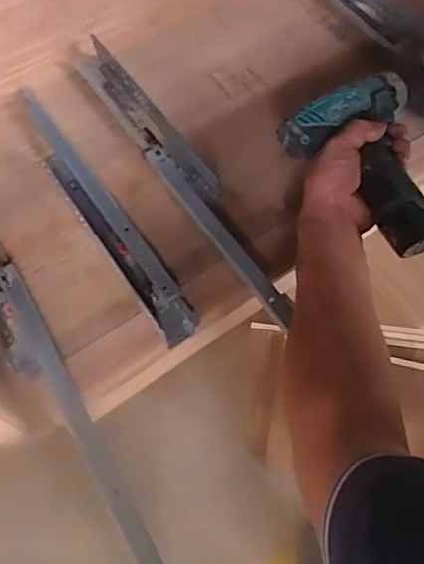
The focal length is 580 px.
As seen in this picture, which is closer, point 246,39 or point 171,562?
point 246,39

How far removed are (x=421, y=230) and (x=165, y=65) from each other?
362 mm

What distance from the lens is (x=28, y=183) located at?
0.640 m

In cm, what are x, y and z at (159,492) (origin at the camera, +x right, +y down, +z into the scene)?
(-11.5, 47.3, 137.6)

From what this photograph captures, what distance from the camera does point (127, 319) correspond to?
1.816 ft

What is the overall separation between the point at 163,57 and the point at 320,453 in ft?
1.660

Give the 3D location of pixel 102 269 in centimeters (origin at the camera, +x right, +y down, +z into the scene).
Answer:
(-10.6, -1.3, 57.4)

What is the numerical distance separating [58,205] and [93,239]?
0.066m

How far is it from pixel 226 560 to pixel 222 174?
1.058 m

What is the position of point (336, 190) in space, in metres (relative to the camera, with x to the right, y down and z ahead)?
(0.115, -0.085, 0.525)

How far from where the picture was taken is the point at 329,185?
0.524 m

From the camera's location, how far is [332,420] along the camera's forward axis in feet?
1.262

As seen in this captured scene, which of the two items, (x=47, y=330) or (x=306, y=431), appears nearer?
(x=306, y=431)

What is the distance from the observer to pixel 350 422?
1.267ft

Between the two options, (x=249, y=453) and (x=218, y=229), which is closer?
(x=218, y=229)

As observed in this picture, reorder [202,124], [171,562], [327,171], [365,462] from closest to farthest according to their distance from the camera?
[365,462], [327,171], [202,124], [171,562]

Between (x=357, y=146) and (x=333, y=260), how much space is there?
0.402 ft

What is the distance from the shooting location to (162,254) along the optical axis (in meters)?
0.575

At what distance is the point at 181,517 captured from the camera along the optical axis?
1377 millimetres

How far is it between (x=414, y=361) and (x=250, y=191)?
0.594 metres

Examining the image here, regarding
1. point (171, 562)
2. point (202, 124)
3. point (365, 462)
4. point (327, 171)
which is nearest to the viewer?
point (365, 462)

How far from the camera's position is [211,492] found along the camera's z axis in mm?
1400

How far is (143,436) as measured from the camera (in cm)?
137.4
